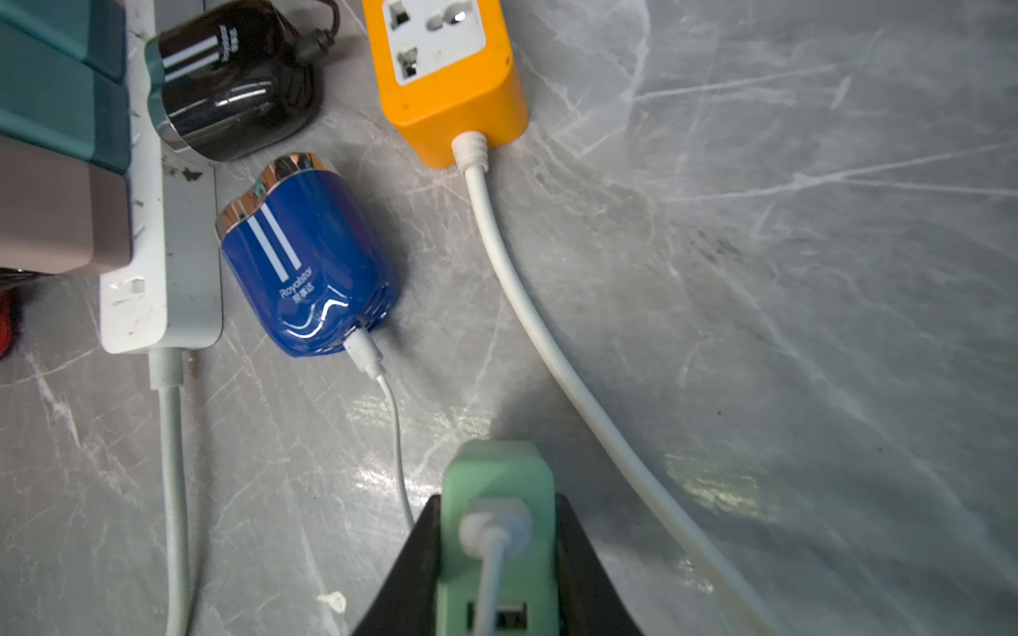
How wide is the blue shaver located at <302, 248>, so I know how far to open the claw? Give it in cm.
5.3
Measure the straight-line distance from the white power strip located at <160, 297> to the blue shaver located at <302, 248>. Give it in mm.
80
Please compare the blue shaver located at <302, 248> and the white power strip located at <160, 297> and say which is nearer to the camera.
blue shaver
